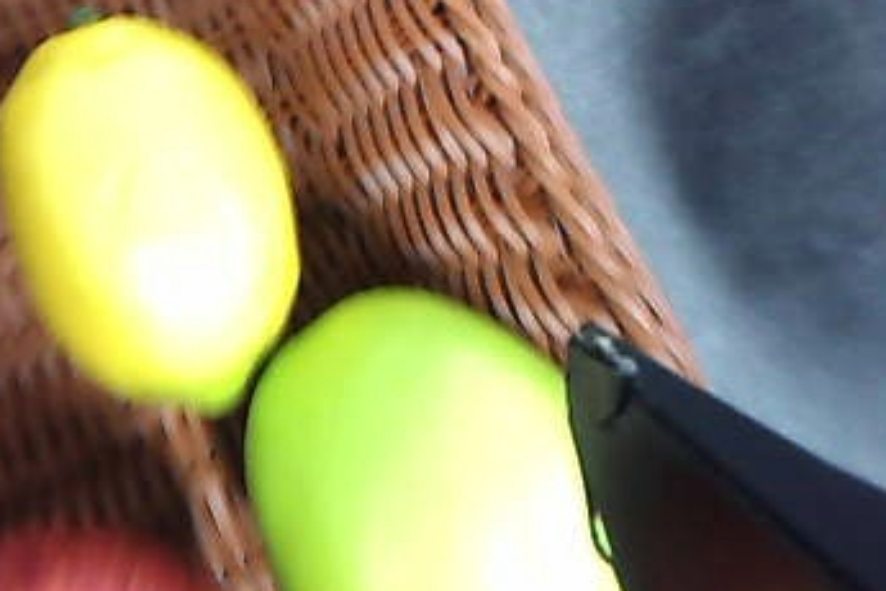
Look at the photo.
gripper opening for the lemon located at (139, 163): 2.1 inches
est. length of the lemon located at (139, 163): 3.1 inches
